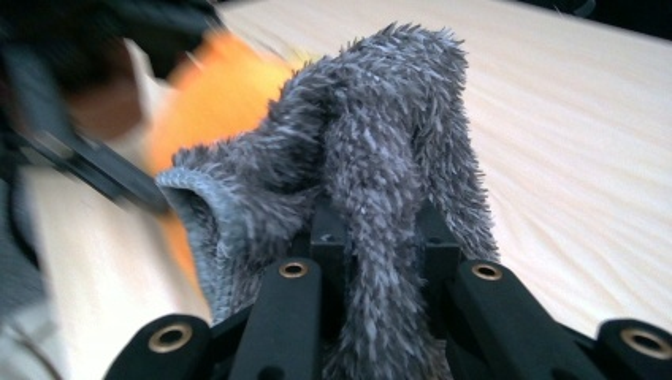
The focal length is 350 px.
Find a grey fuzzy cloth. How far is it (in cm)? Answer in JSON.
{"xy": [357, 140], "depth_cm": 8.2}
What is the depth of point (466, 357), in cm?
6.3
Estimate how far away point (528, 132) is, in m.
0.282
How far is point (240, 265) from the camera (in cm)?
8.9
